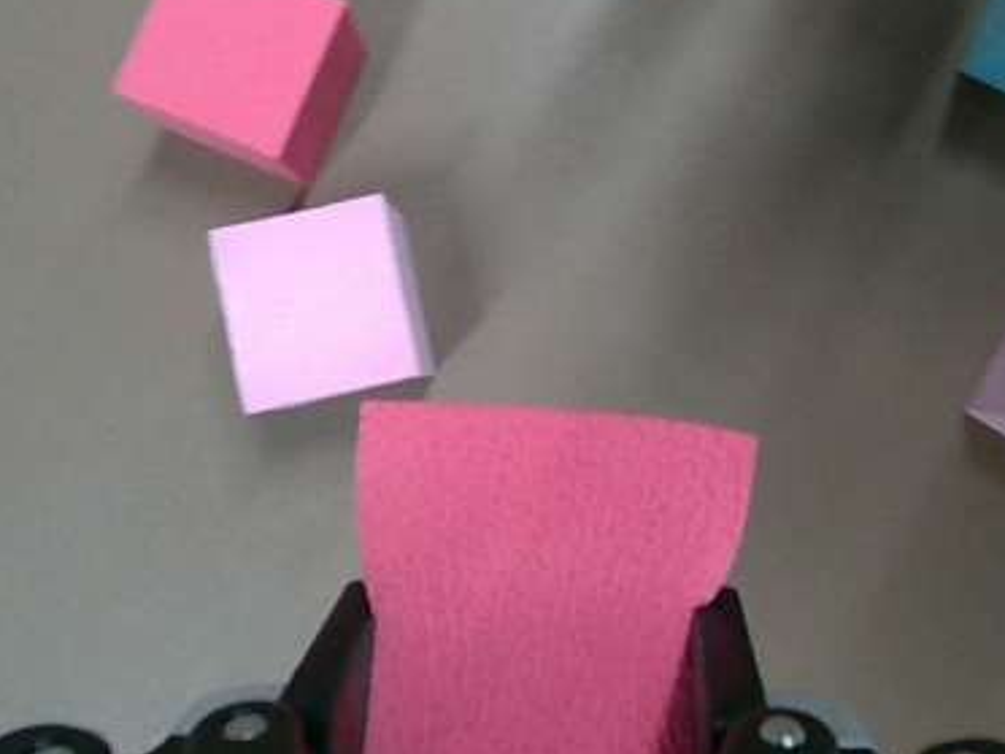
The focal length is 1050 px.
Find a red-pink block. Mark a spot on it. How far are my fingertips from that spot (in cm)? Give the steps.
Where the fingertips would meet: at (539, 675), depth ≈ 16.4 cm
Red-pink block: at (544, 633), depth ≈ 14.0 cm
Ahead = object depth - fingertip depth = 14.0 - 16.4 = -2.4 cm
Right of the fingertips ≈ 0.2 cm
Down from the fingertips ≈ -1.5 cm
Distance = √(ahead² + right² + down²) = √((-2.4)² + 0.2² + (-1.5)²) = 2.8 cm
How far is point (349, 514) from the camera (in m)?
0.41
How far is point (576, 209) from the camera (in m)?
0.42
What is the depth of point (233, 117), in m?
0.35
